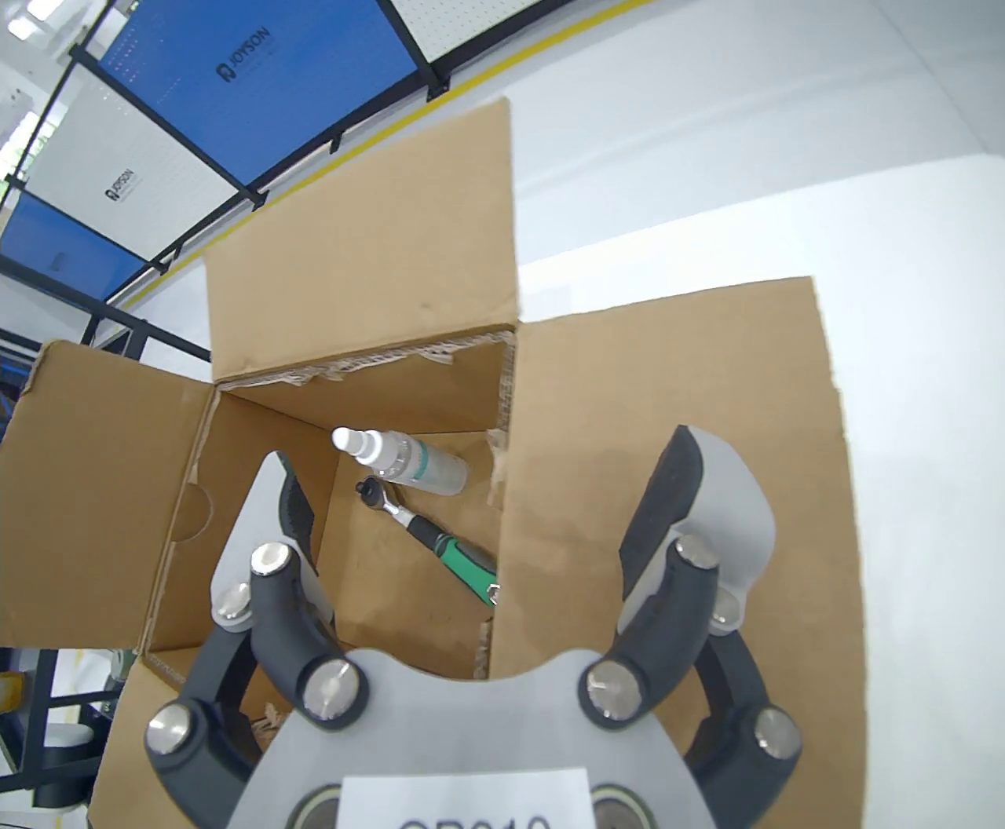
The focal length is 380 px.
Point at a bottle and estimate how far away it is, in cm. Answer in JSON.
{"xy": [396, 456], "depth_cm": 27.7}
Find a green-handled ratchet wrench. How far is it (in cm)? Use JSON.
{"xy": [469, 562], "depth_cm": 30.7}
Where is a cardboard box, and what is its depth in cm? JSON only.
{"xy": [364, 301], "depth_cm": 23.4}
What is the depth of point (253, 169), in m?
2.323
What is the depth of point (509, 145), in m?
0.191
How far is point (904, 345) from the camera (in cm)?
23.8
